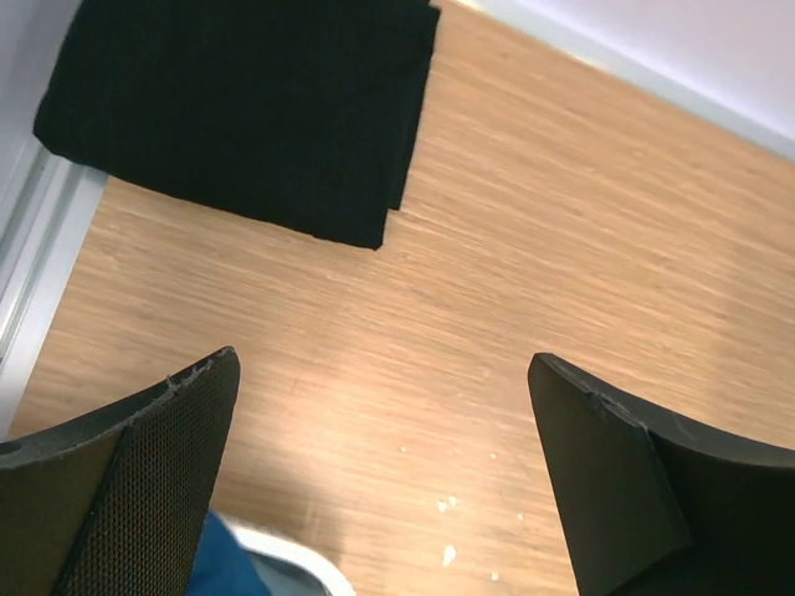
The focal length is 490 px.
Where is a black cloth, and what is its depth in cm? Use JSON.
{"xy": [266, 111], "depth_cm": 38.0}
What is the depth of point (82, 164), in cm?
34.6
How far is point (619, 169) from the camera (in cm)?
47.5
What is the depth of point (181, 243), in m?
0.372
